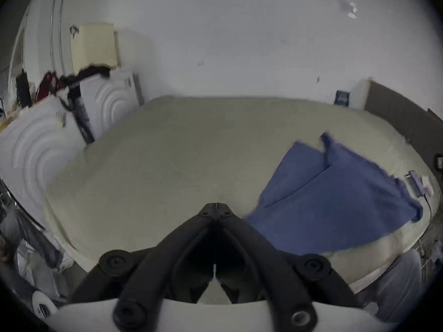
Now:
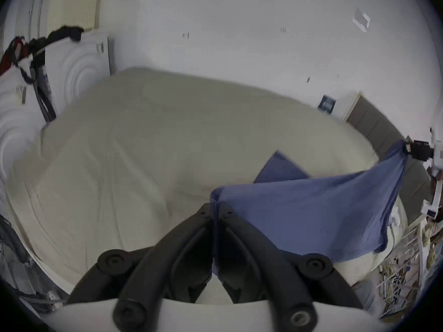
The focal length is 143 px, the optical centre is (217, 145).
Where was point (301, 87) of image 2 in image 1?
[312, 87]
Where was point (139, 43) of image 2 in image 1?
[160, 75]
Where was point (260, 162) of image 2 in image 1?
[283, 152]
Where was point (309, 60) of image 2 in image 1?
[313, 60]
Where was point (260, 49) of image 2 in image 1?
[267, 61]
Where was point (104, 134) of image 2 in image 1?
[147, 148]
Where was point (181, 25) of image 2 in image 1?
[195, 54]
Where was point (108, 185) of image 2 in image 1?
[155, 183]
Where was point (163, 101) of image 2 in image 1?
[194, 119]
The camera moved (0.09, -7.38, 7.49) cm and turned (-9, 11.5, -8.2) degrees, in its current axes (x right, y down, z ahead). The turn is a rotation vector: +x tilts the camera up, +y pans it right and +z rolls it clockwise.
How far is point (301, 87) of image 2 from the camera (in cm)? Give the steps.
Same point in image 1: (312, 87)
Lens distortion: too large to triangulate
Estimated depth ≈ 96.4 cm
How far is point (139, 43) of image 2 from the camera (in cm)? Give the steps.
Same point in image 1: (160, 75)
Lens distortion: too large to triangulate
Estimated depth ≈ 79.4 cm
